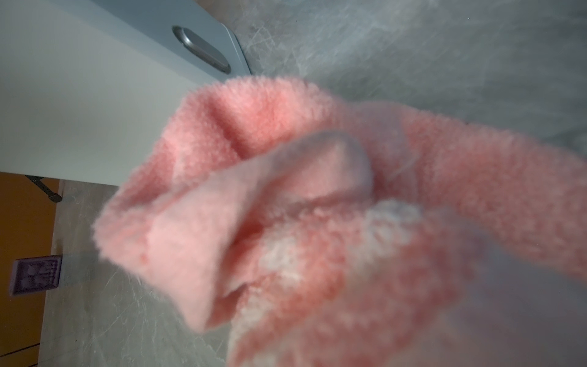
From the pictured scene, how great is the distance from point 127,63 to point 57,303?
0.55 m

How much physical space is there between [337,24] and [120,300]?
0.33 metres

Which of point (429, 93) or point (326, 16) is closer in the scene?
point (429, 93)

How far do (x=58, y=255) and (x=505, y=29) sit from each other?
26.29 inches

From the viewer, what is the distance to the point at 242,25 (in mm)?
171

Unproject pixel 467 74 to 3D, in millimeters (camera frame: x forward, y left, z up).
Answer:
(83, -73, 39)

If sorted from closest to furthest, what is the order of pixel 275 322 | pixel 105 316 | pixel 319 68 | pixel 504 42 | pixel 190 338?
pixel 275 322 → pixel 504 42 → pixel 319 68 → pixel 190 338 → pixel 105 316

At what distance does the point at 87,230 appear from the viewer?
34.3 cm

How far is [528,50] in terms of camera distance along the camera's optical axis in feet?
0.24

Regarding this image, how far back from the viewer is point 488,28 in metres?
0.08

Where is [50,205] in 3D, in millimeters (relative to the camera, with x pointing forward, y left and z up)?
(508, 585, -61)

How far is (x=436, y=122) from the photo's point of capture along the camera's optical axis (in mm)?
76

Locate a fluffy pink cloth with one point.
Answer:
[317,190]

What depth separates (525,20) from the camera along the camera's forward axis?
0.07 metres

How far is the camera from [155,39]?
9.5cm

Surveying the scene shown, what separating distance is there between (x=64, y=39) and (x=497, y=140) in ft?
0.53

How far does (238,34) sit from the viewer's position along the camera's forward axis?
17.1 centimetres

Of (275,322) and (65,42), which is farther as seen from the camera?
(65,42)
